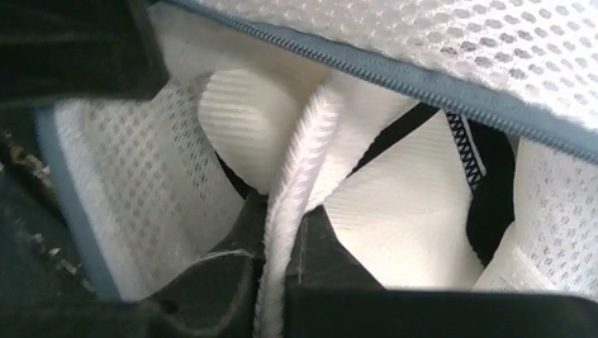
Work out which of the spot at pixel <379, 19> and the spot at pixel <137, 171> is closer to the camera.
spot at pixel <379, 19>
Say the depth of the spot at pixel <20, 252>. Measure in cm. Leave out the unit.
23.1
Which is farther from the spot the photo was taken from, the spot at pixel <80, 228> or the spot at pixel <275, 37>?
spot at pixel <80, 228>
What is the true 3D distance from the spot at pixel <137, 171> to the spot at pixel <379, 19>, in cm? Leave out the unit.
8.5
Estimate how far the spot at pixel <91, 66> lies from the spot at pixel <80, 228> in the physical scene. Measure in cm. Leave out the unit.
4.4
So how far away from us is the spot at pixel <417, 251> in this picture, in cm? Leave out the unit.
17.3
